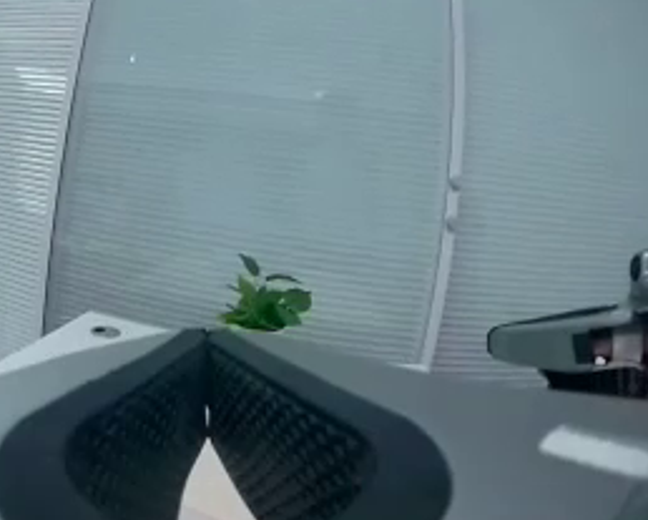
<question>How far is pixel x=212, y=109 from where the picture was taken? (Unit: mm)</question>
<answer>I'd estimate 910 millimeters.</answer>
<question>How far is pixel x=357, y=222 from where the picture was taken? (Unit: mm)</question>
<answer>I'd estimate 1013 millimeters.</answer>
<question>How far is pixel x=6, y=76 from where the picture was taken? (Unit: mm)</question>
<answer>I'd estimate 800 millimeters.</answer>
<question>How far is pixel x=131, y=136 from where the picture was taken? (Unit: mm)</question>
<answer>I'd estimate 896 millimeters.</answer>
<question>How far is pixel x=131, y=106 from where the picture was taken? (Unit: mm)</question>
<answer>I'd estimate 879 millimeters.</answer>
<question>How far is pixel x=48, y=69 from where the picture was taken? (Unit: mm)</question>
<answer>I'd estimate 819 millimeters.</answer>
